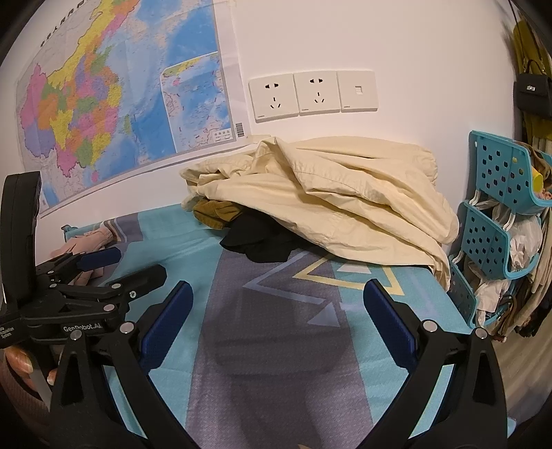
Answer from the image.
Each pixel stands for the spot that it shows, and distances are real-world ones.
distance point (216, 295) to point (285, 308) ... 8.8 centimetres
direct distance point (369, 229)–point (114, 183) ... 53.4 centimetres
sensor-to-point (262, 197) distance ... 25.6 centimetres
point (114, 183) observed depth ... 38.5 centimetres
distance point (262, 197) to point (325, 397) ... 23.0 centimetres
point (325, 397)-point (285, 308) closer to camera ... Point (325, 397)
